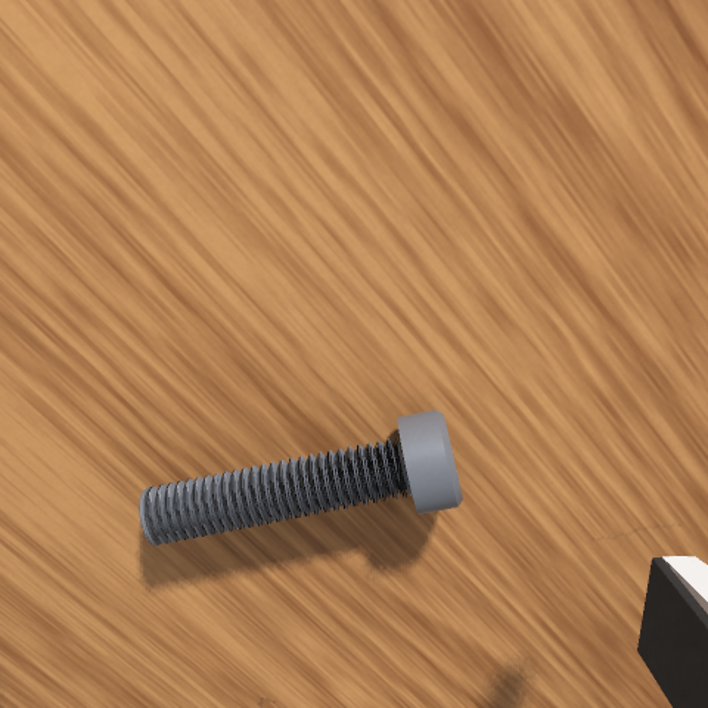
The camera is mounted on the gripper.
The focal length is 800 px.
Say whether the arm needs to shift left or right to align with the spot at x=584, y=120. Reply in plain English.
In this image, the spot at x=584, y=120 sits on the gripper's right.
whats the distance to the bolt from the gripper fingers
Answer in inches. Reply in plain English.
Distance from the fingertips to the bolt: 1 inch.
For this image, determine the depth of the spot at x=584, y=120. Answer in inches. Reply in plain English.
From where the picture was taken, the spot at x=584, y=120 is about 4 inches away.
